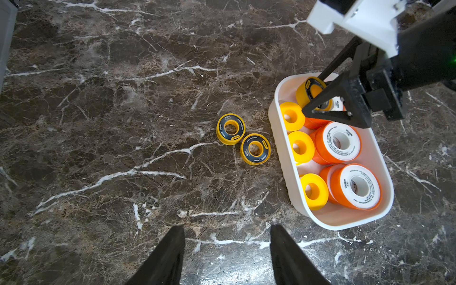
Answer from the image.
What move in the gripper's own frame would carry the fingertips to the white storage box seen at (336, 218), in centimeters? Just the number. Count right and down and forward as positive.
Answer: (18.2, 13.6, 12.0)
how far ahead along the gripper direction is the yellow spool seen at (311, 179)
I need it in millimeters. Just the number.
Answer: 164
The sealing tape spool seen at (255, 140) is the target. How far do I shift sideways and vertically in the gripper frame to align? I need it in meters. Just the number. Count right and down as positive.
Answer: (0.056, 0.046)
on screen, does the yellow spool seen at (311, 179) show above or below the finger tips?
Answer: Above
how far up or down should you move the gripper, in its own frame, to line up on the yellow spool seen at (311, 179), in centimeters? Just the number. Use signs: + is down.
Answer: 9.7
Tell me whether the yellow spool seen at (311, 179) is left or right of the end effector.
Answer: right
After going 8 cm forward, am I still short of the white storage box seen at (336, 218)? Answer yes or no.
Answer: Yes
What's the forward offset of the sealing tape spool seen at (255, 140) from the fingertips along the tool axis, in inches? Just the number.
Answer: 8.3
